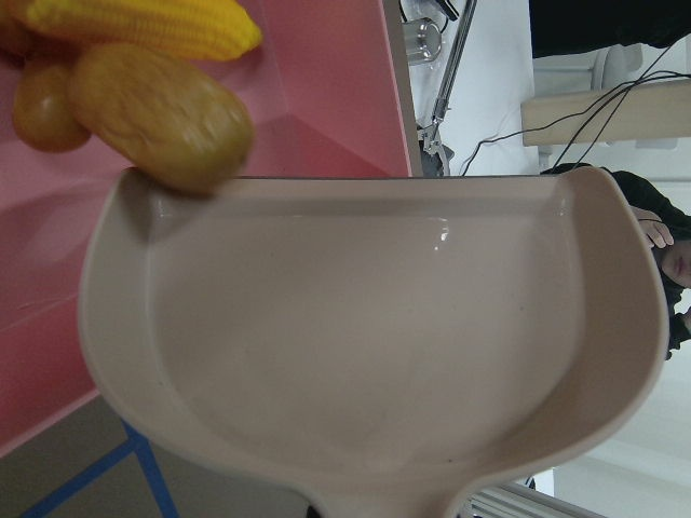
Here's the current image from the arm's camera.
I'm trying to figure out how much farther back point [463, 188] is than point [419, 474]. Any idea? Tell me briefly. Approximately 5.7 cm.
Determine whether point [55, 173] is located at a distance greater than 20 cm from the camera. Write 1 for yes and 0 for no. 1
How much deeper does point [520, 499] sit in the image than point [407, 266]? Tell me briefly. Around 43.3 cm, I think.
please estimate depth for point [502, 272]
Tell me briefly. About 23.9 cm.
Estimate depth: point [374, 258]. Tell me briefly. Estimated at 23.9 cm.
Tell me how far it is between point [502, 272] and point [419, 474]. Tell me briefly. Looks like 10.1 cm.
